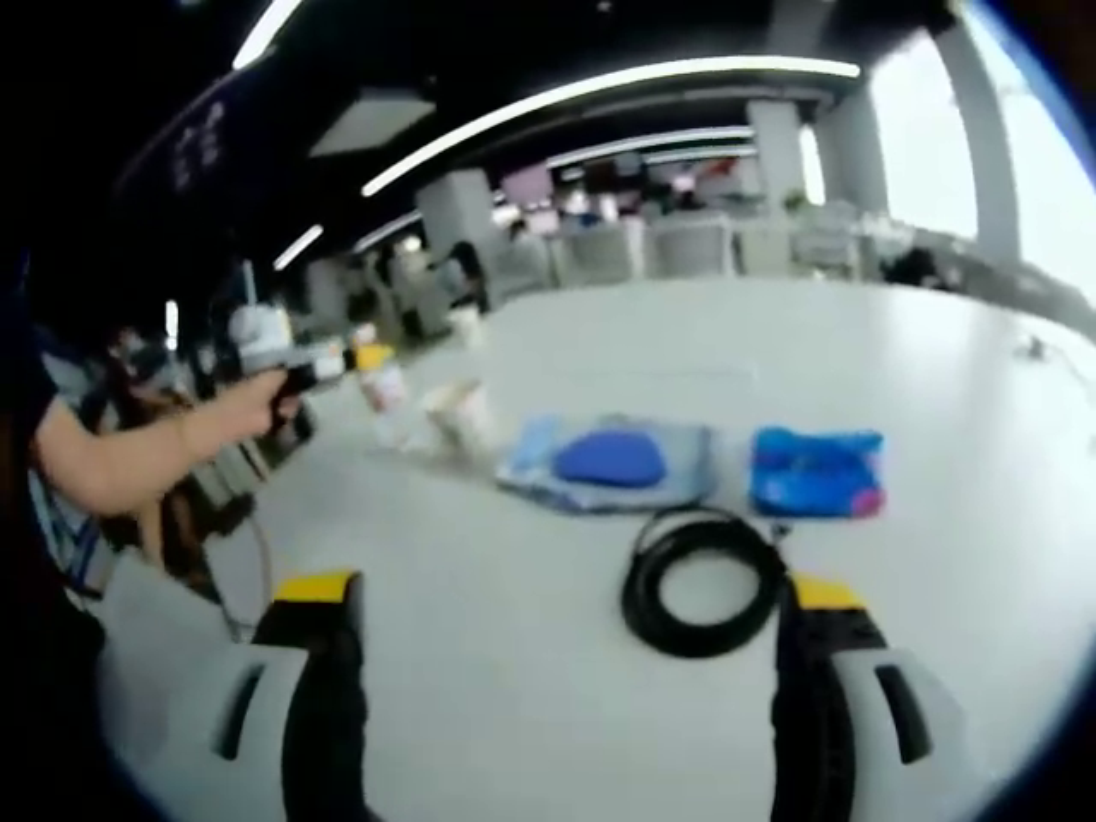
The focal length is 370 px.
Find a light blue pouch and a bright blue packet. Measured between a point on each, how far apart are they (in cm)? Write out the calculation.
Light blue pouch: pixel (608, 459), depth ≈ 34.3 cm
Bright blue packet: pixel (817, 471), depth ≈ 25.2 cm
Offset in the image plane ≈ 17.2 cm
Depth offset = 34.3 - 25.2 = 9.1 cm
Distance = sqrt(offset in the image plane^2 + depth offset^2) = sqrt(17.2^2 + 9.1^2) = 19.5 cm
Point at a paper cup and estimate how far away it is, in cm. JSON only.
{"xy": [459, 416], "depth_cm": 37.4}
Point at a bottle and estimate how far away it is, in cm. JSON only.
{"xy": [381, 384], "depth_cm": 42.5}
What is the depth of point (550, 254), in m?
2.99
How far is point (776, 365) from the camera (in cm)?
44.3
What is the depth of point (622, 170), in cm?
271.1
